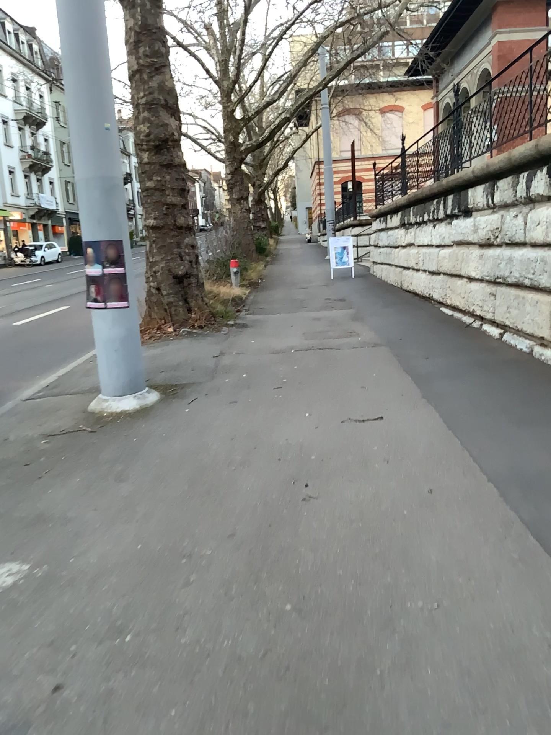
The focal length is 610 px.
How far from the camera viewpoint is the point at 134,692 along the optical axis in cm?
209

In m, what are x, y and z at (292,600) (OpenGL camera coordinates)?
(0.08, -0.99, -2.53)

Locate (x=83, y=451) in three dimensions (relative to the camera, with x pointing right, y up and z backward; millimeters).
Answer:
(-1416, -677, -4535)

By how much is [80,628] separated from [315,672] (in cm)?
99

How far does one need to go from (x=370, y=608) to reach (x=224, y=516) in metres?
1.11

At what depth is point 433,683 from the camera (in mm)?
2008

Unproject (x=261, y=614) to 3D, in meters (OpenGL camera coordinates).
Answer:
(-0.05, -1.02, -2.45)

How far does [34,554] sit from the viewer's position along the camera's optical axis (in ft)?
10.2

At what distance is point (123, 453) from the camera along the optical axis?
4402 millimetres

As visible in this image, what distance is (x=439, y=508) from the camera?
3203 mm

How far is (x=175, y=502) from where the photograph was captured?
3.54 meters

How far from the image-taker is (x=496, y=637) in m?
2.19

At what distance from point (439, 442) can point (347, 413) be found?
2.96 ft

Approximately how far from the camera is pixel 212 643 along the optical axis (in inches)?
90.7

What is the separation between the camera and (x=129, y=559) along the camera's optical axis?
2965 millimetres

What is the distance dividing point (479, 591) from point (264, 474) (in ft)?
5.38

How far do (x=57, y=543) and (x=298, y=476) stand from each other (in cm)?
141

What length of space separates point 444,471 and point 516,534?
79 centimetres
